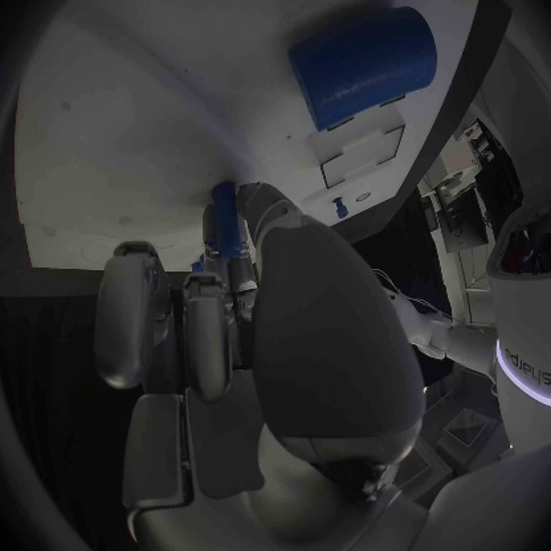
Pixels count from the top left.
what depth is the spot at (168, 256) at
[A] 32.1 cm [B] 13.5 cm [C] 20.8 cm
[C] 20.8 cm
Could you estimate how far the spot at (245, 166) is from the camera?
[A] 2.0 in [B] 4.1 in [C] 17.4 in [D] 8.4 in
[B] 4.1 in
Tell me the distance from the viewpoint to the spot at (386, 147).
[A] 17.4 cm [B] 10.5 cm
[B] 10.5 cm
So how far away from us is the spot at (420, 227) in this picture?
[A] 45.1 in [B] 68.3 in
[A] 45.1 in
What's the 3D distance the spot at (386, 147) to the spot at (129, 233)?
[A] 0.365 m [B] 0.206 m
[B] 0.206 m
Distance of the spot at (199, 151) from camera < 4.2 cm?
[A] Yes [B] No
[B] No
